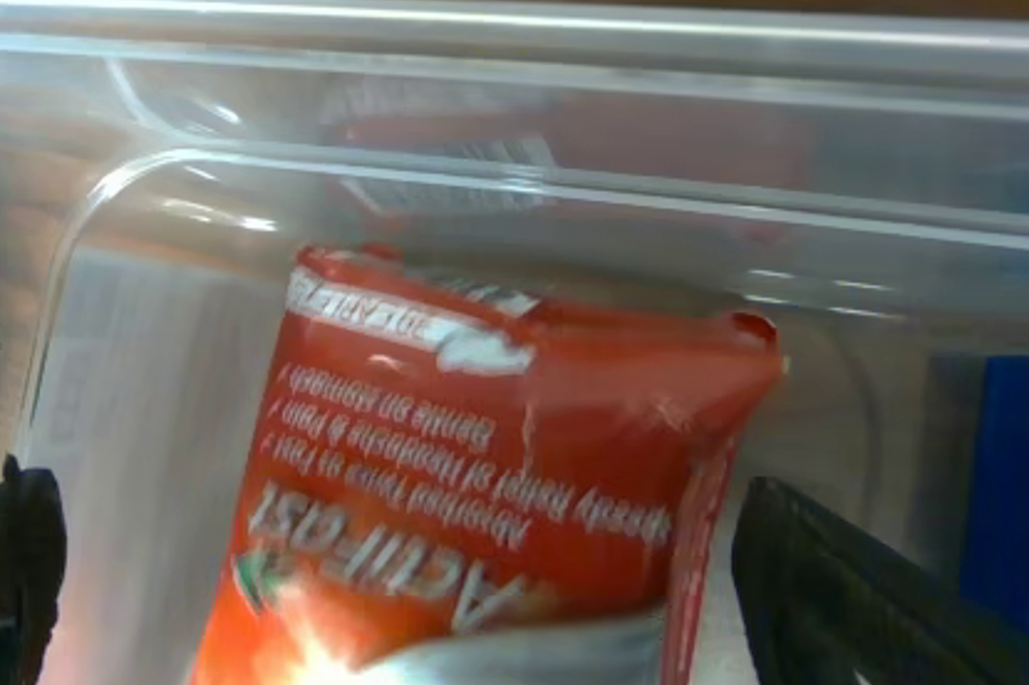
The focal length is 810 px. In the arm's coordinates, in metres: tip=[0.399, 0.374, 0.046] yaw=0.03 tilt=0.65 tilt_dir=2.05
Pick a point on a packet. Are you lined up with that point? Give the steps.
Packet: at (499, 423)
Spot straight below the gripper: (401, 536)
Error right in the picture ~ 0.012 m
Error up in the picture ~ 0.014 m
Picture right, in the arm's axes = (cos(yaw), sin(yaw)) = (cos(0.03), sin(0.03)) = (1.000, 0.030)
Picture up, in the arm's axes = (-sin(yaw), cos(yaw)) = (-0.030, 1.000)
Move = error right * picture right + error up * picture up = 0.012 * (1.000, 0.030) + 0.014 * (-0.030, 1.000) = (0.012, 0.014) m
New position = tip + move = (0.399, 0.374) + (0.012, 0.014) = (0.411, 0.388) m
Length of the move = sqrt(0.012**2 + 0.014**2) = 0.018 m
Lined up (within 0.02 m)? 0.018 < 0.02, so yes
